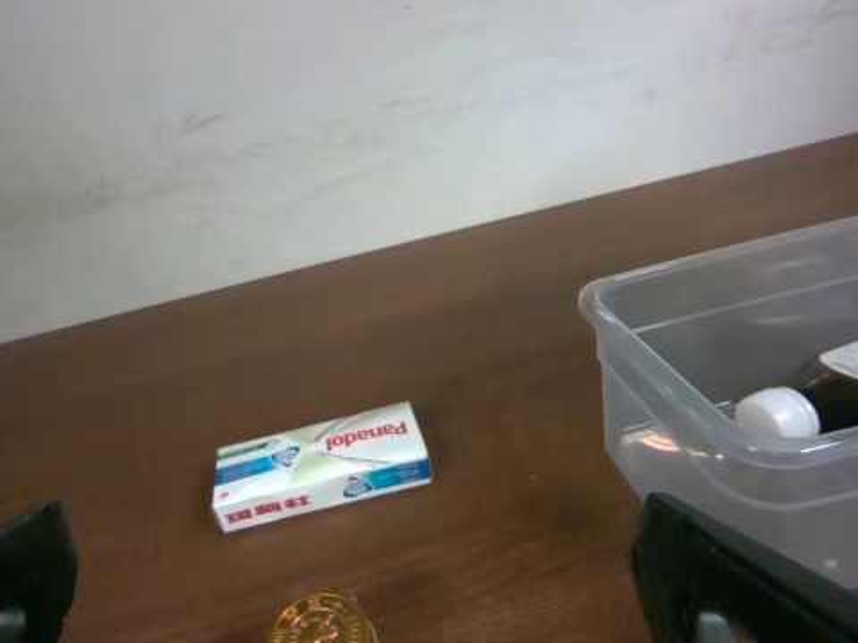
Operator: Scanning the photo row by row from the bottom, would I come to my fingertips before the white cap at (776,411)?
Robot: Yes.
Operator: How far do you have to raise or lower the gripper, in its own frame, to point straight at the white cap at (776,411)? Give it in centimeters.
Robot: The up/down move of the end effector in its own frame that lines it up with the white cap at (776,411) is 9.0 centimeters down.
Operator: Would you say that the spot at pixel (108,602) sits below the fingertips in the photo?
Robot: Yes.
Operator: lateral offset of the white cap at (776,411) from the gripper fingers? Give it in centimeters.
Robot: With respect to the gripper tips, the lateral displacement of the white cap at (776,411) is 20.4 centimeters to the right.
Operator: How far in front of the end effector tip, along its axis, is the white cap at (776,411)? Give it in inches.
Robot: The along-axis distance from the fingertips to the white cap at (776,411) works out to 6.4 inches.
